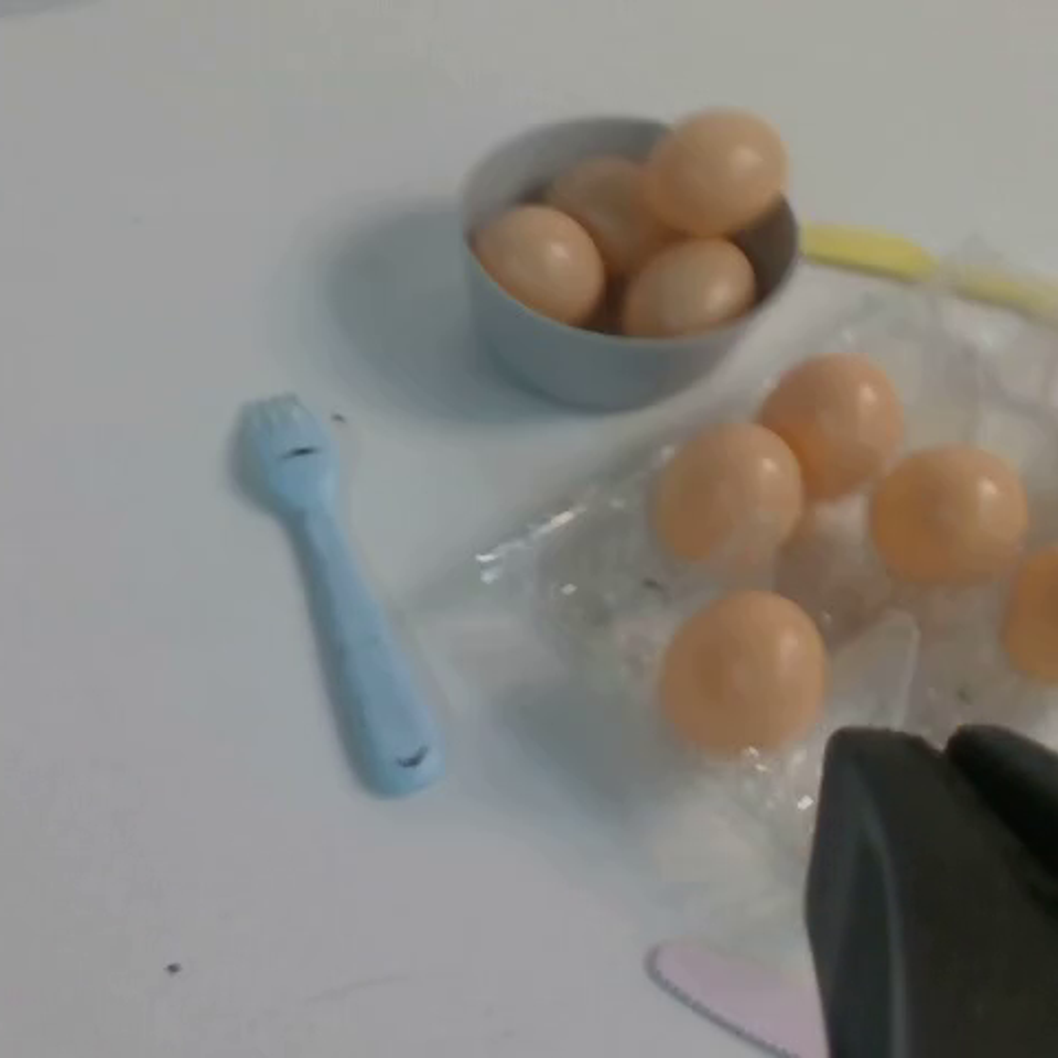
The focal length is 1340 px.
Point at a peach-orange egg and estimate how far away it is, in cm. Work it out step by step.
Pixel: (538, 252)
Edge pixels: (501, 216), (593, 308)
Apparent size = sqrt((593 - 501)**2 + (308 - 216)**2) = 130 px
Actual size ~ 4.7 cm
Depth = focal length * actual size / apparent size = 1340 * 4.7 / 130 = 48.4 cm
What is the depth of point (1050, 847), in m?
0.095
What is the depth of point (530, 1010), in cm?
35.2
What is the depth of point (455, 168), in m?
0.577
